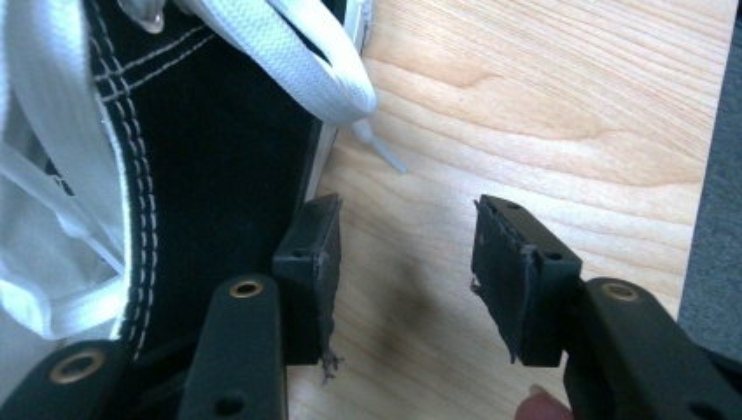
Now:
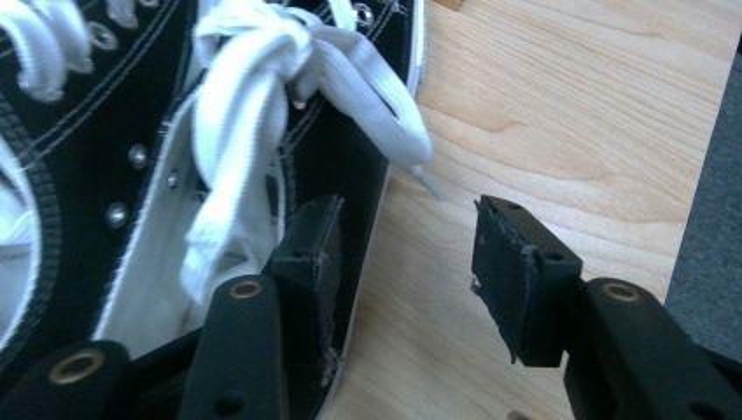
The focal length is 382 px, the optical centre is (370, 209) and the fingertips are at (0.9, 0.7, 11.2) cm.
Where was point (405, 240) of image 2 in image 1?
[358, 226]
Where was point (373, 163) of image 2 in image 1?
[298, 126]
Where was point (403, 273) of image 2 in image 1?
[358, 268]
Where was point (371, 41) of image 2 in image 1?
out of view
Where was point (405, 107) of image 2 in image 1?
[338, 49]
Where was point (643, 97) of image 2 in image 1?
[640, 37]
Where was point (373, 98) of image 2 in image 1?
[278, 24]
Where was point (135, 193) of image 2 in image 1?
out of view
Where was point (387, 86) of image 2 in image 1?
[305, 13]
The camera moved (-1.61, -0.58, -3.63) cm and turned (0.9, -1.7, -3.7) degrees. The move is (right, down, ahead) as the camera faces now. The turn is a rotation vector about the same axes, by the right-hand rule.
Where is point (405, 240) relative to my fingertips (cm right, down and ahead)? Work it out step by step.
Same point in image 1: (358, 226)
Lens distortion: small
Without the rotation = (358, 226) rotated by (-0.9, 1.7, 3.7) degrees = (368, 232)
Parallax in x = 368 - 405 = -37 px
Pixels from centre = 368 - 370 = -2 px
Depth = (focal length * move right - pixels from centre * move ahead) / parallax = (382 * (-1.61) - (-2) * (-3.63)) / (-37) = (-615.02 - 7.26) / (-37) = -622.28 / (-37) = 16.8 cm
Right of the camera = (x - centre x) * depth / focal length = (405 - 370) * 16.8 / 382 = 1.5 cm
Down from the camera = (y - centre y) * depth / focal length = (240 - 209) * 16.8 / 382 = 1.4 cm
From the fingertips = (right, down, depth) - fingertips = (1.5, 1.4, 16.8) - (0.9, 0.7, 11.2) = (0.6, 0.7, 5.6) cm
If I closed now, would that point be between the fingertips? no
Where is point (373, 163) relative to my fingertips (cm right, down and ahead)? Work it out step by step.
Same point in image 1: (298, 126)
Lens distortion: small
Without the rotation = (298, 126) rotated by (-0.9, 1.7, 3.7) degrees = (315, 129)
Parallax in x = 315 - 373 = -58 px
Pixels from centre = 315 - 370 = -55 px
Depth = (focal length * move right - pixels from centre * move ahead) / parallax = (382 * (-1.61) - (-55) * (-3.63)) / (-58) = (-615.02 - 199.65) / (-58) = -814.67 / (-58) = 14.0 cm
Right of the camera = (x - centre x) * depth / focal length = (373 - 370) * 14.0 / 382 = 0.1 cm
Down from the camera = (y - centre y) * depth / focal length = (163 - 209) * 14.0 / 382 = -1.7 cm
From the fingertips = (right, down, depth) - fingertips = (0.1, -1.7, 14.0) - (0.9, 0.7, 11.2) = (-0.8, -2.4, 2.8) cm
If I closed now, would that point be between the fingertips? no
